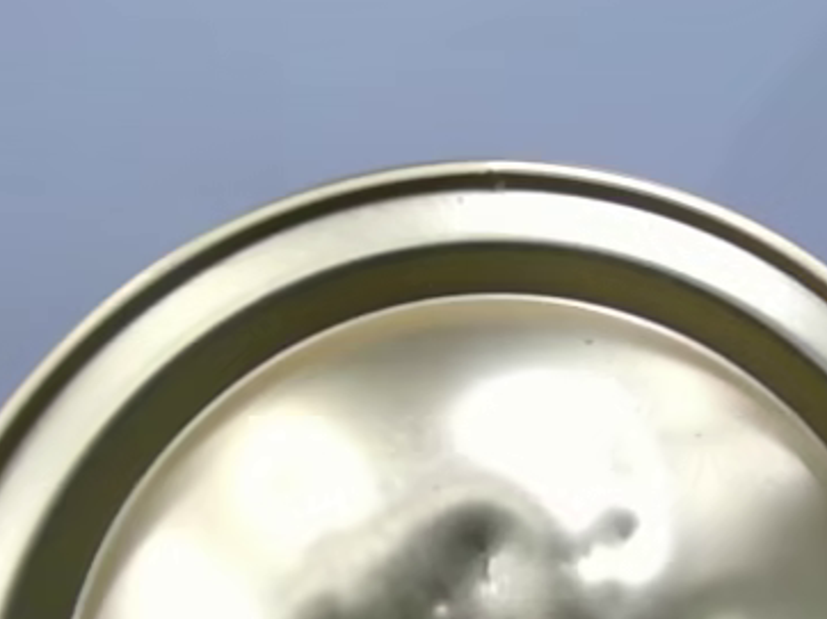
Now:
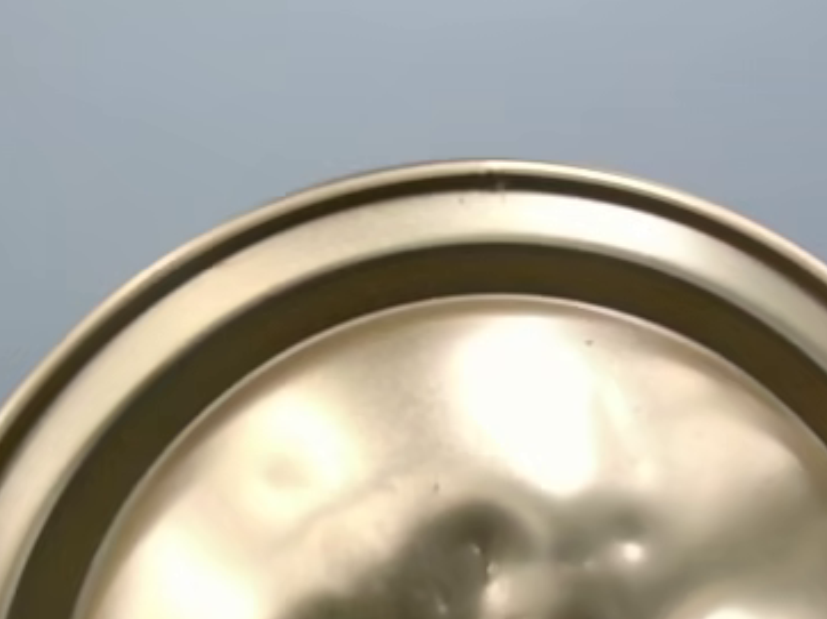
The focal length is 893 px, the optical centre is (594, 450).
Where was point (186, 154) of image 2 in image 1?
out of view
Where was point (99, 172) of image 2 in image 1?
out of view
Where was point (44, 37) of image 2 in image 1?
out of view
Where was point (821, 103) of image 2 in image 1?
out of view
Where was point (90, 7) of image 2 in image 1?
out of view
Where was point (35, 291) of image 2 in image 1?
out of view
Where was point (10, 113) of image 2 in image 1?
out of view
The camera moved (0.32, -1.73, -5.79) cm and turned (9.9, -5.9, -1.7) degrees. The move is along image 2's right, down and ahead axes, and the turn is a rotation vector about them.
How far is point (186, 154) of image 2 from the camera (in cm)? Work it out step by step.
Match in image 1: out of view, so can't triangulate
Depth ≈ 37.2 cm
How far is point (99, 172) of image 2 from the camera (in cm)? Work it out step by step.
Match in image 1: out of view, so can't triangulate
Depth ≈ 36.2 cm
